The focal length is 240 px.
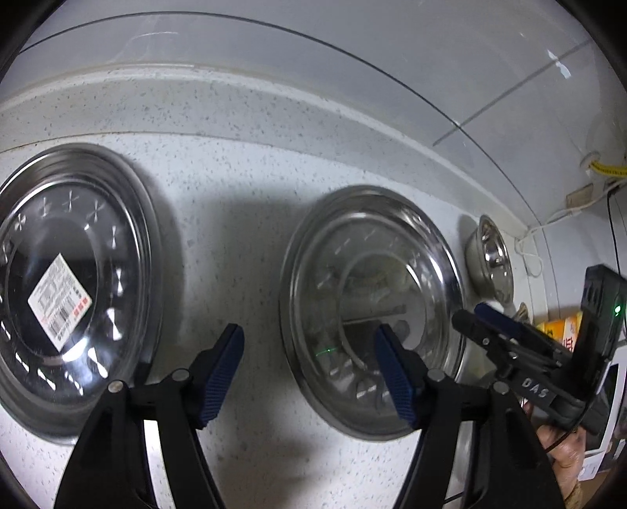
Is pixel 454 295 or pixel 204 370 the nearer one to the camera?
pixel 204 370

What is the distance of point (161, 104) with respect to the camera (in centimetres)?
8.8

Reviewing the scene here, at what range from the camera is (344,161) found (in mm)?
161

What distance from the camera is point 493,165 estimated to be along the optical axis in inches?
7.22

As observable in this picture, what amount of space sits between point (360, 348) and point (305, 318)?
3.7 cm

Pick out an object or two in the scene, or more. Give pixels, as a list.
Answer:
- small bowl (489, 258)
- white cable (554, 219)
- yellow box (560, 329)
- label sticker (74, 289)

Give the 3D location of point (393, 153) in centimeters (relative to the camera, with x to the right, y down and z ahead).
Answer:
(6.1, -8.2, 15.8)

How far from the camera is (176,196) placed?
0.321ft

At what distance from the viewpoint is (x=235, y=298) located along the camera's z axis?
100mm

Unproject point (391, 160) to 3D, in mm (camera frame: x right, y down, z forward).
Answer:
(61, -79, 166)

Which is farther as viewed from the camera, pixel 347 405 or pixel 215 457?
pixel 347 405

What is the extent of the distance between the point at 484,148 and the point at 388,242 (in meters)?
0.144

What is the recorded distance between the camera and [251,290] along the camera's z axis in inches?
4.13

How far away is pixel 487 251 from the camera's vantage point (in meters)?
0.261

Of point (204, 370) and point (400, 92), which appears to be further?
point (400, 92)

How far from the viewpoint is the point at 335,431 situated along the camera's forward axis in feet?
0.336

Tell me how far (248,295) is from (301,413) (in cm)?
6.2

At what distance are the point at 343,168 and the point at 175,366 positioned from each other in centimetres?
15.5
